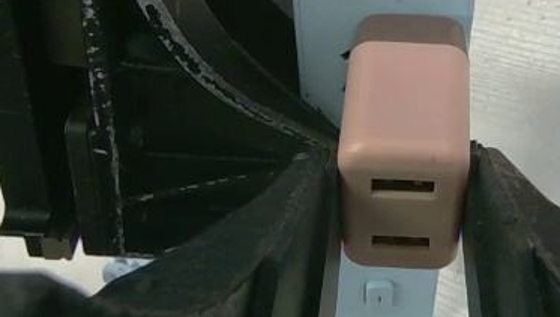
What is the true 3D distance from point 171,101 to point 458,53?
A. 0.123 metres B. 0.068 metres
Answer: B.
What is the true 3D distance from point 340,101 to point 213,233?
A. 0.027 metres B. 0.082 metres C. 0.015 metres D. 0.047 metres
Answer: B.
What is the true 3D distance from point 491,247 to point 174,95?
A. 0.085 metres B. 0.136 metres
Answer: A.
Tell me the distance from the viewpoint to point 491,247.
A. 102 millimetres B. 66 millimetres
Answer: A.
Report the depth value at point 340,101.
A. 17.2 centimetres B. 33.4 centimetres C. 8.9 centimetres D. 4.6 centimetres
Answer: A.
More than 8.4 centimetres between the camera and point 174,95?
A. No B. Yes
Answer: B.
